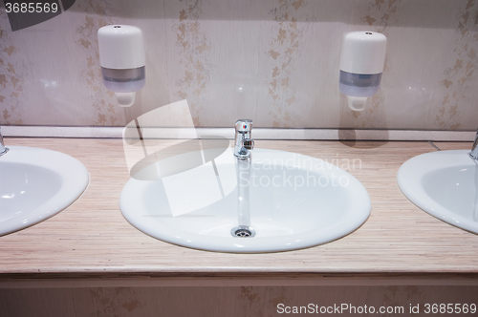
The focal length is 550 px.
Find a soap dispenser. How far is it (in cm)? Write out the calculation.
Position in the image: (122, 61)
Opposite edges: (118, 25), (128, 106)
Apparent span = sqrt((128 - 118)^2 + (106 - 25)^2) = 82 px
True span ≈ 18.8 cm
Depth = focal length * true span / apparent span = 550 * 18.8 / 82 = 126.1 cm
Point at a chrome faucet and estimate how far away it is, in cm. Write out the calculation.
Position in the image: (243, 138)
Opposite edges: (242, 158), (244, 119)
Apparent span = sqrt((244 - 242)^2 + (158 - 119)^2) = 39 px
True span ≈ 9.1 cm
Depth = focal length * true span / apparent span = 550 * 9.1 / 39 = 128.3 cm
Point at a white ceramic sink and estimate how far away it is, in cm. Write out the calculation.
Position in the image: (265, 208)
Opposite edges: (119, 204), (370, 202)
Apparent span = sqrt((370 - 119)^2 + (204 - 202)^2) = 251 px
True span ≈ 57.4 cm
Depth = focal length * true span / apparent span = 550 * 57.4 / 251 = 125.8 cm
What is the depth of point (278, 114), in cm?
143.0
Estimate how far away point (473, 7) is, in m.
1.327
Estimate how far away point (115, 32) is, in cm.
123.3
